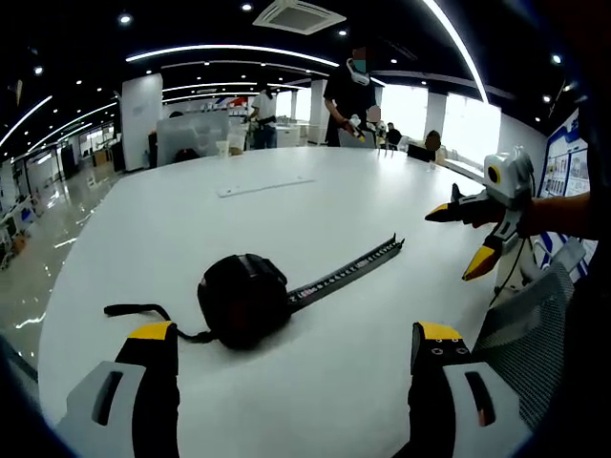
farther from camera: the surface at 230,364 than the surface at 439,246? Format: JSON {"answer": false}
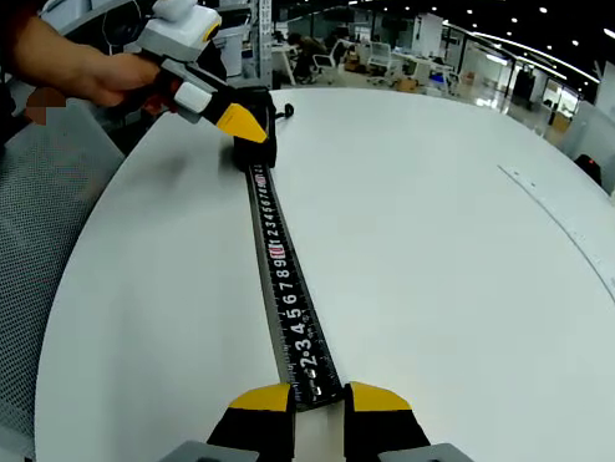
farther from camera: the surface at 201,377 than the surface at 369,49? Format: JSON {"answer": false}
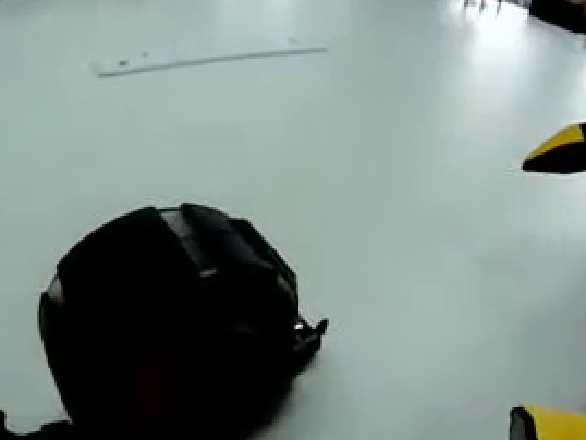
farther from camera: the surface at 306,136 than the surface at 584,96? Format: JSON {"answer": false}
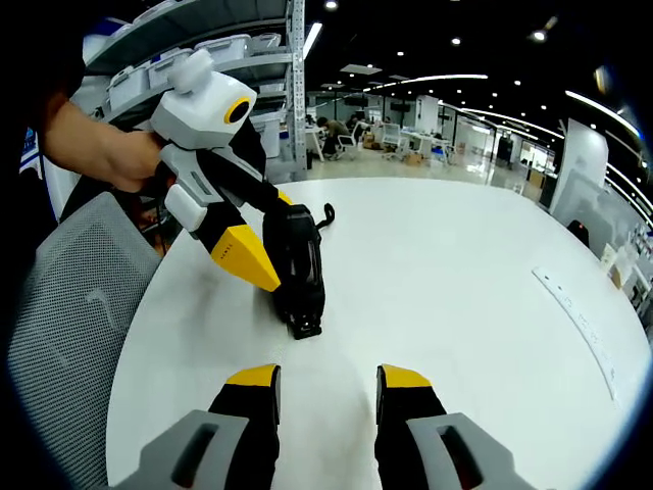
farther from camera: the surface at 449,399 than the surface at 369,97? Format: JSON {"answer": false}
